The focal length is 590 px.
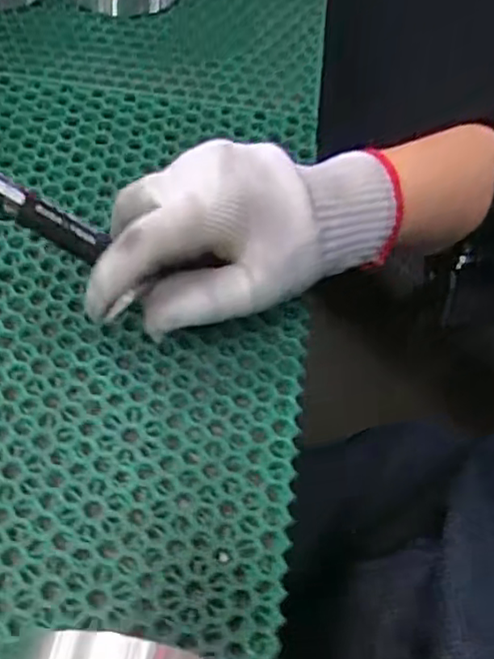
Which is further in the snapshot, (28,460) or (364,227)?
(364,227)

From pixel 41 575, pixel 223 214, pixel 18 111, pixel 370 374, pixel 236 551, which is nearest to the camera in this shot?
pixel 41 575

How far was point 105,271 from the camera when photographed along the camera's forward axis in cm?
28.5

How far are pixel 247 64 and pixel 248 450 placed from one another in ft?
0.962

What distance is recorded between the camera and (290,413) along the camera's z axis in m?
0.307

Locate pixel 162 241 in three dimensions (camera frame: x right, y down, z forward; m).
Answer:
(-0.038, -0.035, 0.278)

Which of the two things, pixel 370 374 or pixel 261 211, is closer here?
pixel 261 211

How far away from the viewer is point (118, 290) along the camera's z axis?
282 mm

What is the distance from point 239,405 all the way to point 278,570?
8.8cm

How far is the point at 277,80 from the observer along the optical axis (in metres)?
0.474

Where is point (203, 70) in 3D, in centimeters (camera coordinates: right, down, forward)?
(-3.6, -16.1, 46.6)

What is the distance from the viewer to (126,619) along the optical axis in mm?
227

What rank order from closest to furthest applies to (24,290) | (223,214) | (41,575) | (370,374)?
(41,575)
(223,214)
(24,290)
(370,374)

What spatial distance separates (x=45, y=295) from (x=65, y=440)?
0.087 m

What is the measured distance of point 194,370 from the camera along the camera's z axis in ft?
1.030

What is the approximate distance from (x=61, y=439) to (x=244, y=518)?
0.315ft

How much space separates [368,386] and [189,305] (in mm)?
600

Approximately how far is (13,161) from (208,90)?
0.141m

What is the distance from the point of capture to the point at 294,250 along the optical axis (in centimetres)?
30.3

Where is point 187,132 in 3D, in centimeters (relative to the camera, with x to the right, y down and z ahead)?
(-4.2, -11.4, 42.2)

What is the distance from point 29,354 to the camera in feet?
0.983

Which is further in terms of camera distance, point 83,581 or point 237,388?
point 237,388

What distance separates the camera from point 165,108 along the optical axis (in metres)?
0.431
